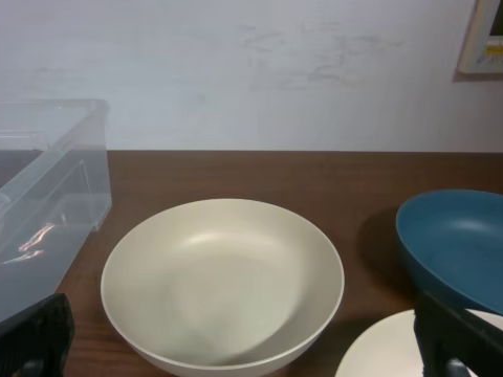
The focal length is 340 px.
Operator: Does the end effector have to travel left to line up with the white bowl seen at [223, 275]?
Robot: Yes.
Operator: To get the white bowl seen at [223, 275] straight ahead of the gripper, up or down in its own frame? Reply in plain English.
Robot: Go down.
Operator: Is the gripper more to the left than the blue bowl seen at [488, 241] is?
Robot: Yes.
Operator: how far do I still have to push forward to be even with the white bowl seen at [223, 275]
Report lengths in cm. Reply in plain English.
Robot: Still 20.6 cm.
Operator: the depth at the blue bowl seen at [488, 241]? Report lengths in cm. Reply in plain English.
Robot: Estimated at 38.5 cm.
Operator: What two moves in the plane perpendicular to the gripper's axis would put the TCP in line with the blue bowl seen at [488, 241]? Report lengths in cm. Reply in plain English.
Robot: Move 28.7 cm right and 14.5 cm down.
